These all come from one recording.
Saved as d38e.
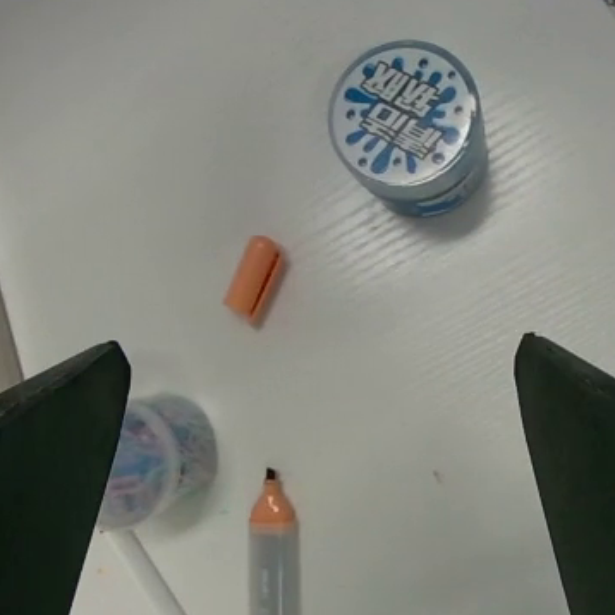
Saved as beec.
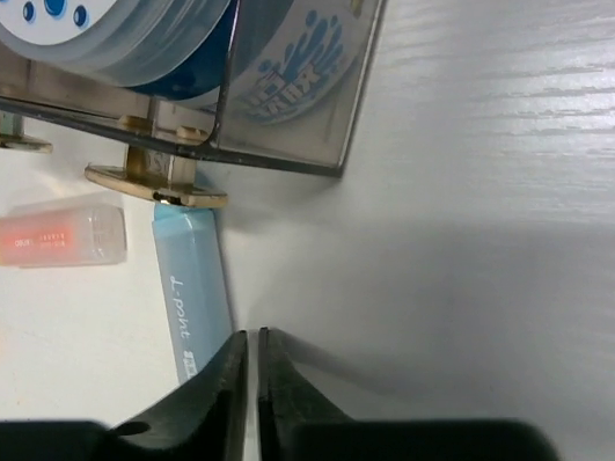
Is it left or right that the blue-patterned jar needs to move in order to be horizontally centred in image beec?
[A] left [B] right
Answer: [B] right
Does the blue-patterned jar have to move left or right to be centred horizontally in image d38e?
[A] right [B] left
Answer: [B] left
